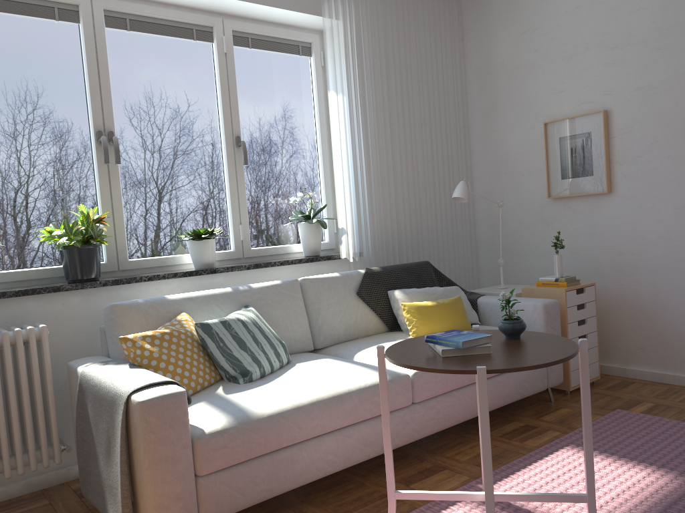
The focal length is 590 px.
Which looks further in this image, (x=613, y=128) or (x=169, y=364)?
(x=613, y=128)

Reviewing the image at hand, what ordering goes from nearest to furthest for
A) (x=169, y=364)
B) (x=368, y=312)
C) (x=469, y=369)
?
1. (x=469, y=369)
2. (x=169, y=364)
3. (x=368, y=312)

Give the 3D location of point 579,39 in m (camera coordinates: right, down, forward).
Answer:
(1.55, -1.48, 3.87)

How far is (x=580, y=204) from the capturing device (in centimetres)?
398

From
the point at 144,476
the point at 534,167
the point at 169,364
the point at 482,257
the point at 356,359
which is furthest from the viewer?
the point at 482,257

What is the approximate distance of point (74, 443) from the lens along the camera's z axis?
112 inches

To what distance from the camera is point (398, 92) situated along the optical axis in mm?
4076

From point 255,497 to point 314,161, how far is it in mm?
2442

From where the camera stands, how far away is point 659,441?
2.72 meters

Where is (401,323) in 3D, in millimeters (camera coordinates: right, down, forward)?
(340, 331, 3450)

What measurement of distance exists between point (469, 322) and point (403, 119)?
5.04 feet

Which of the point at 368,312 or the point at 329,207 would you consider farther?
the point at 329,207

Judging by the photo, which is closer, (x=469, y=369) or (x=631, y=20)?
(x=469, y=369)

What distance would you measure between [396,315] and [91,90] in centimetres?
207

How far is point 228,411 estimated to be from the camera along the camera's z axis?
222 centimetres

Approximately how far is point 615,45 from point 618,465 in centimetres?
258

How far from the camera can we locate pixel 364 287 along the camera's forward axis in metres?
3.48

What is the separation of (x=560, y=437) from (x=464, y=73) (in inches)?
114

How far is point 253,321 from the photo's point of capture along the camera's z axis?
279cm

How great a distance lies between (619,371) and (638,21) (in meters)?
2.18

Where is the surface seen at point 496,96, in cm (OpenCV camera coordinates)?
(114, -127, 442)

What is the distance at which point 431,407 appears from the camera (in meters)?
2.74

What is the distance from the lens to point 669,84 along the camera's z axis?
11.4 feet
